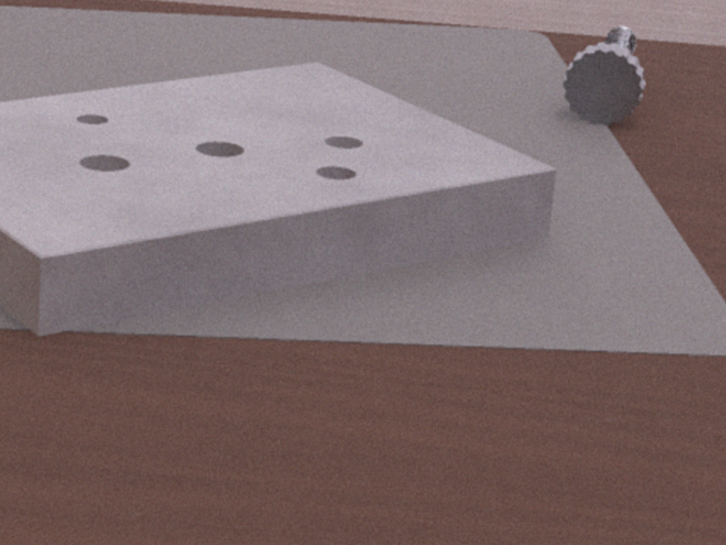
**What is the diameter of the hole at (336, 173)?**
~1.0 cm

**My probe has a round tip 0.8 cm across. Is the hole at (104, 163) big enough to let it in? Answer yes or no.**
yes

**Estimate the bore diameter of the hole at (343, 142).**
~1.0 cm

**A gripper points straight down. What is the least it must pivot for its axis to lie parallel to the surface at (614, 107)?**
~0°

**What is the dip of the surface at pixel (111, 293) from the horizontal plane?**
~90°

